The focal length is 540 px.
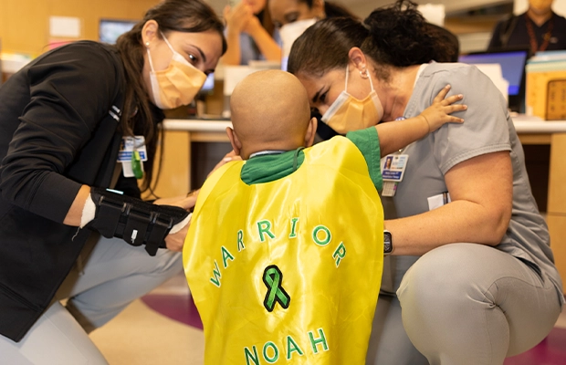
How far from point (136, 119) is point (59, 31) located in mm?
4021

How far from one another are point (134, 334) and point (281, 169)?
1.31 meters

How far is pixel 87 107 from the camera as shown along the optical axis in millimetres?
1264

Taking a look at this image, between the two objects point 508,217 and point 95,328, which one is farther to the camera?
point 95,328

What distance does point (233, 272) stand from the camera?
1078mm

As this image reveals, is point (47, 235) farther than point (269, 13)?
No

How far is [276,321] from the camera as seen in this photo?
1.02 meters

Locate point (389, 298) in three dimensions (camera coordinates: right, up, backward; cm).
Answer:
(30, -33, -152)

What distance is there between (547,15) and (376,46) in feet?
9.48

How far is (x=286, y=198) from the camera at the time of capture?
105 cm

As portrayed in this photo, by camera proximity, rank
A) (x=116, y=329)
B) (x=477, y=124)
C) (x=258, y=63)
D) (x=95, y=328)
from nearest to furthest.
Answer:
(x=477, y=124)
(x=95, y=328)
(x=116, y=329)
(x=258, y=63)

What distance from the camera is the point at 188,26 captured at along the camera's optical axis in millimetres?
1532

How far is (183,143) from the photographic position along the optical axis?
2469 millimetres

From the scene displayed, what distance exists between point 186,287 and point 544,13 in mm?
3007

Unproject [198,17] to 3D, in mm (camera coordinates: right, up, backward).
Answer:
(-239, 466, -1536)

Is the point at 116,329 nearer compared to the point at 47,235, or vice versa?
the point at 47,235

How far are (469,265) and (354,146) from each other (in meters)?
0.33

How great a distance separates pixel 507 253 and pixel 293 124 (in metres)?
0.57

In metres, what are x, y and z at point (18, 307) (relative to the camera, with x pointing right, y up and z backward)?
(-0.63, -0.30, -1.29)

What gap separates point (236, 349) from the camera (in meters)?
1.06

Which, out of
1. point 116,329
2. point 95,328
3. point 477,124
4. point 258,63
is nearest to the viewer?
point 477,124

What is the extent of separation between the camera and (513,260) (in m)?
1.18

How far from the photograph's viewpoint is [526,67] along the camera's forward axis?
8.71 ft
